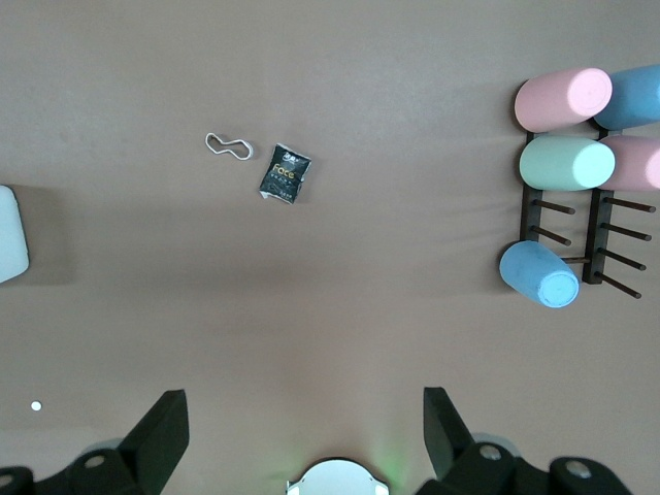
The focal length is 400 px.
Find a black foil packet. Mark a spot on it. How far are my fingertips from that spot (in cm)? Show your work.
Where the fingertips would meet: at (306, 394), depth ≈ 16.4 cm
Black foil packet: at (284, 173), depth ≈ 58.2 cm
Forward = object depth − fingertip depth = 58.2 − 16.4 = 41.8 cm
Right of the fingertips ≈ -6.0 cm
Down from the fingertips ≈ -17.0 cm
Total distance = √(forward² + right² + down²) = √(41.8² + (-6.0)² + (-17.0)²) = 45.5 cm
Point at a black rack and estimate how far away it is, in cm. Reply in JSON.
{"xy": [597, 237], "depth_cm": 60.8}
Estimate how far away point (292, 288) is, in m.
0.646
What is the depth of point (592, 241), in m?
0.613
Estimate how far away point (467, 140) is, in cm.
58.2
